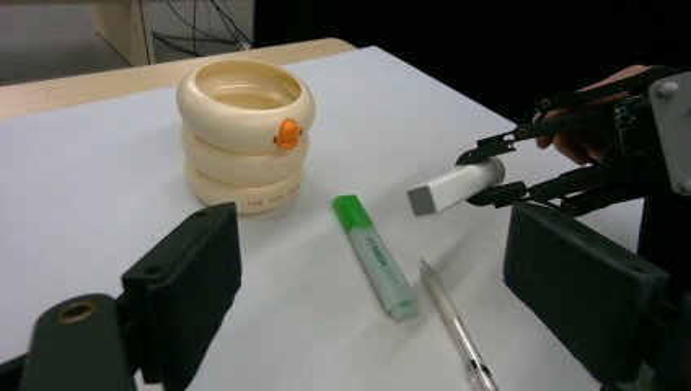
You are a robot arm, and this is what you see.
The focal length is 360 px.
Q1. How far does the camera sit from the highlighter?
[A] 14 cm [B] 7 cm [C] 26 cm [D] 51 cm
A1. C

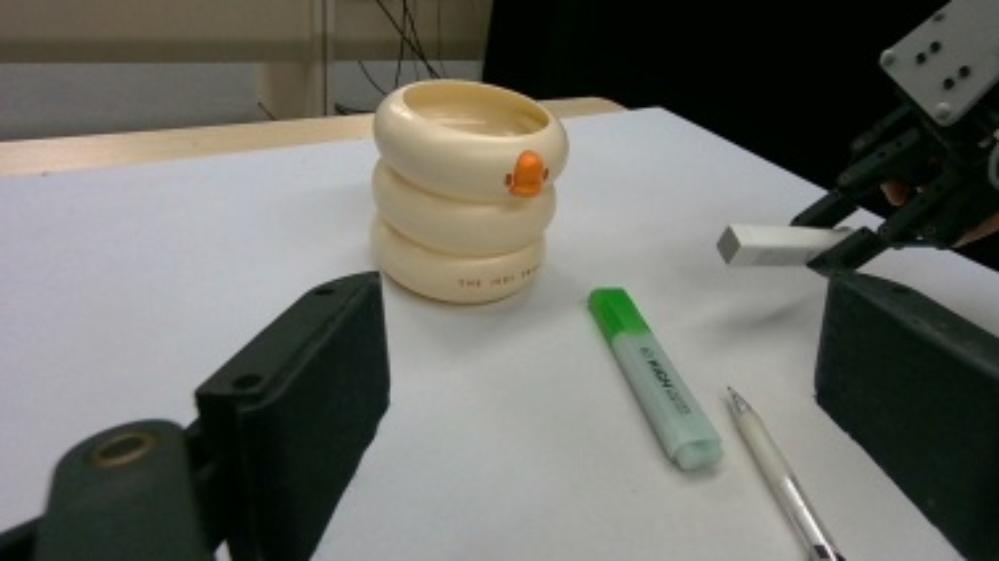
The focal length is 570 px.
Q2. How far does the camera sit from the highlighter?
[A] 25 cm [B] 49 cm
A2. A

